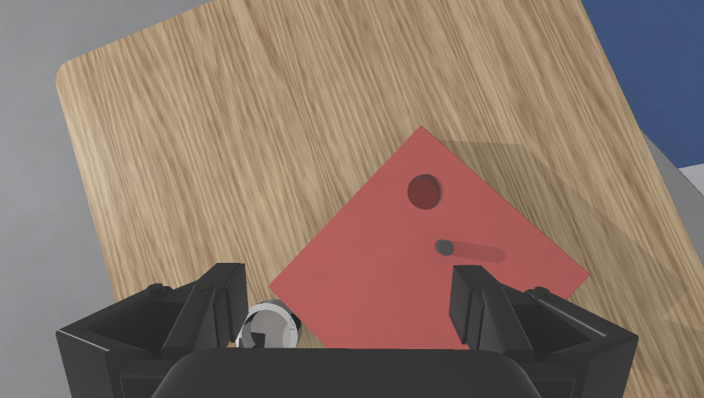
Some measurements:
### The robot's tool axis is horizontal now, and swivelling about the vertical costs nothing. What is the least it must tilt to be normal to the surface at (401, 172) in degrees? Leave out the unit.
90

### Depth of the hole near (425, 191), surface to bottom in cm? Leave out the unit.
2.3

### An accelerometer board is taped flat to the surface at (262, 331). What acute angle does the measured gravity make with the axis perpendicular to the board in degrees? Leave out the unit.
0

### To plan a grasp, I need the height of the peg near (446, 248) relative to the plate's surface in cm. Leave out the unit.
1.3

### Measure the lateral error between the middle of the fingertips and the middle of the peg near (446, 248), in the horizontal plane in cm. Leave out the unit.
4.7

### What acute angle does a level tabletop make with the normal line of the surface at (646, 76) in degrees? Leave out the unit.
0

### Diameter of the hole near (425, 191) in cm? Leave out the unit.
2.0

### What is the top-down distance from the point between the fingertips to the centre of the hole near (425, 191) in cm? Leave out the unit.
5.7

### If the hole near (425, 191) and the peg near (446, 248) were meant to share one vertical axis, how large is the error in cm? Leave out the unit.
3.1

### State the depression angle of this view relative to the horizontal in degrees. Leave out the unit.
83

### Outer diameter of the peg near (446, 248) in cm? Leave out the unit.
0.8

